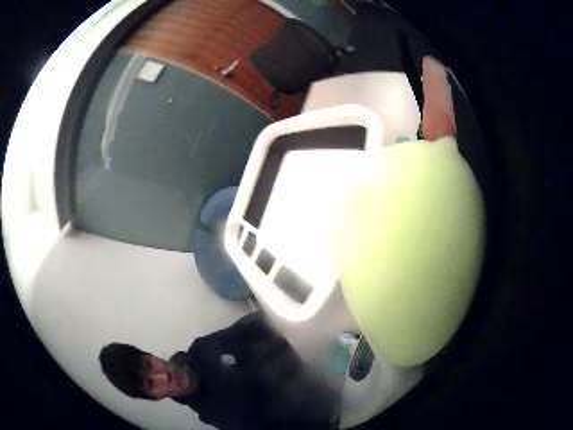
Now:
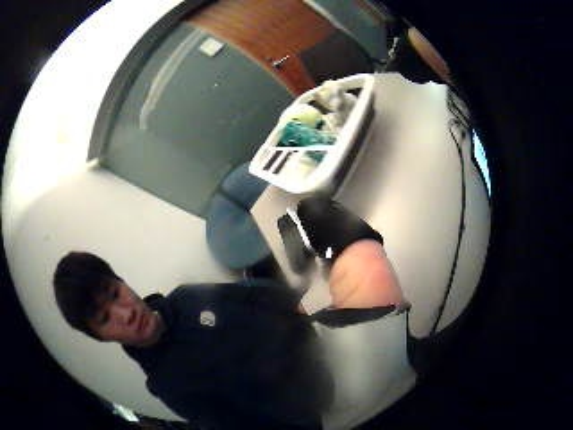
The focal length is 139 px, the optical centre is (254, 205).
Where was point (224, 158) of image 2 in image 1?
[195, 183]
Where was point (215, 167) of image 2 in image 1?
[188, 198]
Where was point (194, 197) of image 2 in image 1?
[176, 233]
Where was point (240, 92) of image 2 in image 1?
[193, 111]
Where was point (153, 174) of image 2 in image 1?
[127, 222]
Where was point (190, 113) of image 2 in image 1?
[145, 149]
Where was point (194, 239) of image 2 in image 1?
[187, 277]
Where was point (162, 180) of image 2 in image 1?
[138, 225]
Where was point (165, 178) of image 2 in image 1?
[141, 222]
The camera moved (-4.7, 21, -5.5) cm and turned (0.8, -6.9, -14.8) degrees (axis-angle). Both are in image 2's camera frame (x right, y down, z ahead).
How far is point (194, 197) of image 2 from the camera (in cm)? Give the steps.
In image 1: (176, 233)
Lens distortion: too large to triangulate
Estimated depth ≈ 155.3 cm
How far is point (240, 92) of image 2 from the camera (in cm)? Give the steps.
In image 1: (193, 111)
Lens distortion: too large to triangulate
Estimated depth ≈ 107.4 cm
